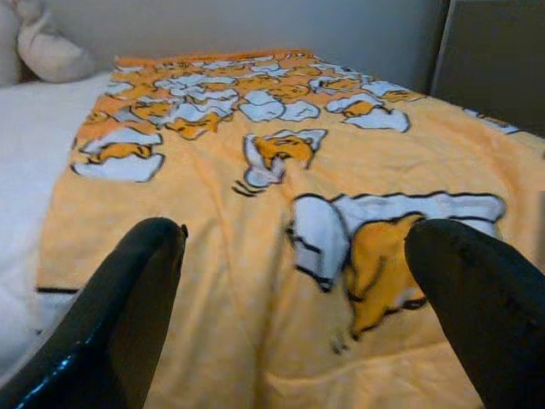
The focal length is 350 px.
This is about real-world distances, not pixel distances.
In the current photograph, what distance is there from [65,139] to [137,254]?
2.427 feet

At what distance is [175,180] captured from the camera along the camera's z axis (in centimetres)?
47.7

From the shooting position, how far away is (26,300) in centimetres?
36.3

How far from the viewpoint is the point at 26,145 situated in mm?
670

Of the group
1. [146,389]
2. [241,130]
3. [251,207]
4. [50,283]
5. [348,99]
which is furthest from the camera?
[348,99]

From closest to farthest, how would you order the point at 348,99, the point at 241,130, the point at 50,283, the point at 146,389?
1. the point at 146,389
2. the point at 50,283
3. the point at 241,130
4. the point at 348,99

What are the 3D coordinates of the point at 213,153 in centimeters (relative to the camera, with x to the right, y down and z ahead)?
(-9.4, -8.1, 55.0)

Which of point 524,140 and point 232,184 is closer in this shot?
point 232,184

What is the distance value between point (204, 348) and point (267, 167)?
251 millimetres

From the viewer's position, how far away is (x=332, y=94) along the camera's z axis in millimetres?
841

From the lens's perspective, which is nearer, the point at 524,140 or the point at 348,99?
the point at 524,140

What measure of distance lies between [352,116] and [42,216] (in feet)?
1.80

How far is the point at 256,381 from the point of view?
384 millimetres

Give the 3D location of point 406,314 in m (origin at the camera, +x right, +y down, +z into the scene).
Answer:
(0.157, 0.128, 0.405)

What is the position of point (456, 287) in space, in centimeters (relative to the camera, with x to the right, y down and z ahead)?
(4.3, 2.0, 8.2)

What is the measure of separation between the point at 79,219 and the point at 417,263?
0.39 meters

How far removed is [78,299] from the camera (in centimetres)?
6.5

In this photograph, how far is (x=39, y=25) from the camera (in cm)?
110.6

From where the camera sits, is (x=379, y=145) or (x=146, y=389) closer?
(x=146, y=389)

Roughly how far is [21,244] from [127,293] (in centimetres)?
44.6

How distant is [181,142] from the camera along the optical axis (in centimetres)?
60.6

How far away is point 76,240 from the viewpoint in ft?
1.23

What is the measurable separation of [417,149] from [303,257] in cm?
28.7
